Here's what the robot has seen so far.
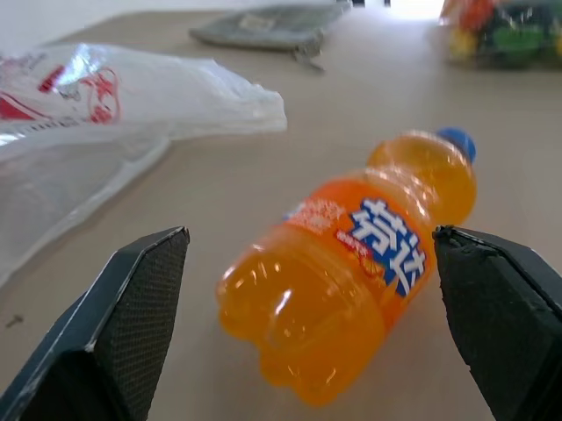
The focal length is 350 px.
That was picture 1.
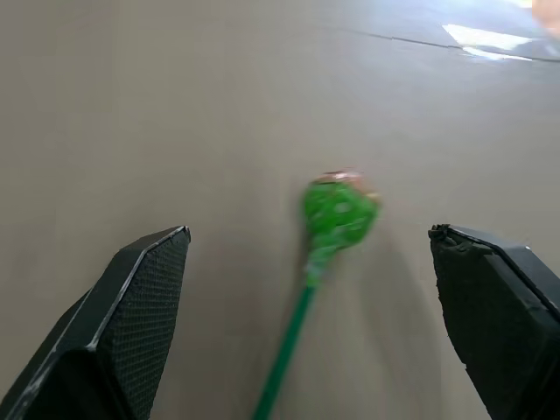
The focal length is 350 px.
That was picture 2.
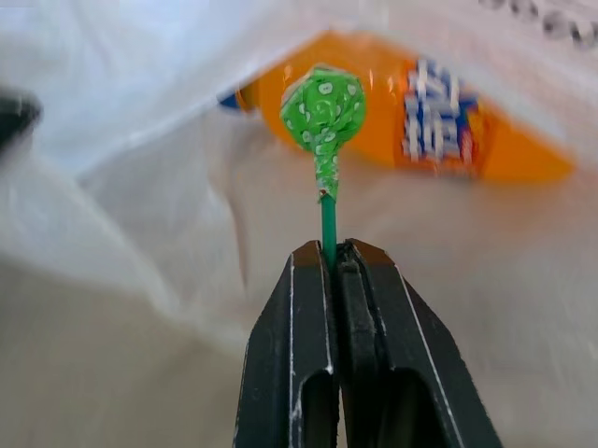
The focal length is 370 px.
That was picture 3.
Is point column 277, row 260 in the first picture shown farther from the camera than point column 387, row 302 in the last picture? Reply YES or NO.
YES.

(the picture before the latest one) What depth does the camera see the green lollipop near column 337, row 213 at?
12 cm.

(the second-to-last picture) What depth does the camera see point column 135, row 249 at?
7 cm.

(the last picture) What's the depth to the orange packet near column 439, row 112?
16 cm.

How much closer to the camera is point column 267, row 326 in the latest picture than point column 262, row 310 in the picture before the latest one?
4 cm.

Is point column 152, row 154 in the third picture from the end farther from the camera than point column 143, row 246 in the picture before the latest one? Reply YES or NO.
YES.

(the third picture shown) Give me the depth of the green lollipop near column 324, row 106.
11 cm.

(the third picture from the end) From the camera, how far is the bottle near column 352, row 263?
12 cm.

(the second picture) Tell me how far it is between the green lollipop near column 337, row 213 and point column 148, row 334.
7 cm.

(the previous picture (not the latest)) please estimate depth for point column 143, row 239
9 cm.

